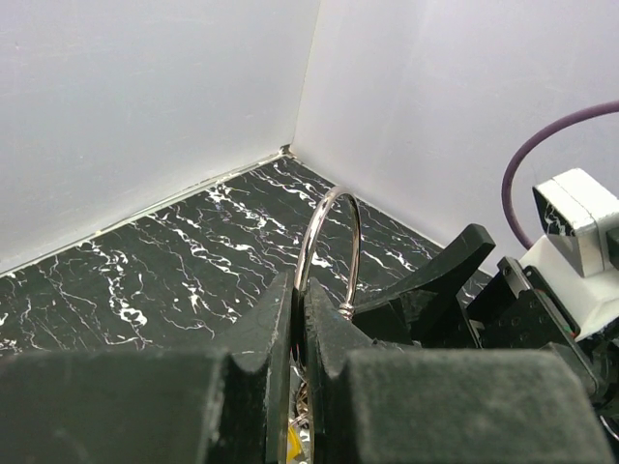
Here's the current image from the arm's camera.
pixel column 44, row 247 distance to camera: 58.8 cm
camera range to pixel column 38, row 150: 52.9 cm
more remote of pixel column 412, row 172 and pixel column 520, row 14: Pixel column 412, row 172
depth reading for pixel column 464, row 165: 73.4 cm
